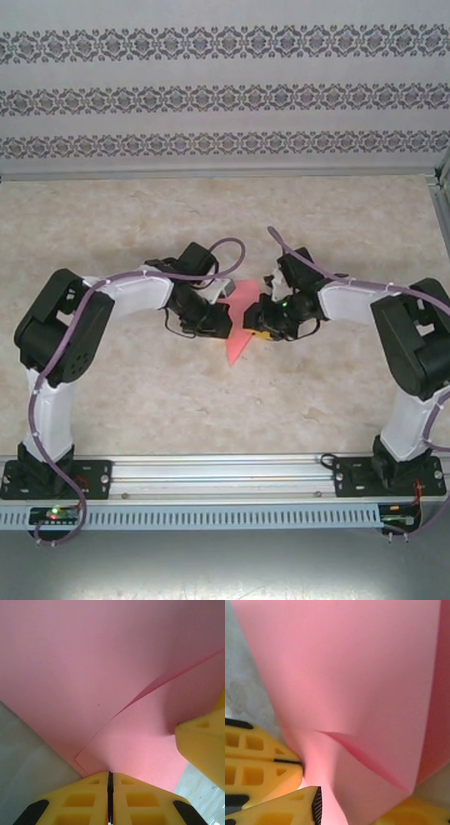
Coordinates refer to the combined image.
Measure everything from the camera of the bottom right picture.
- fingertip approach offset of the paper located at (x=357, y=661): 7 mm
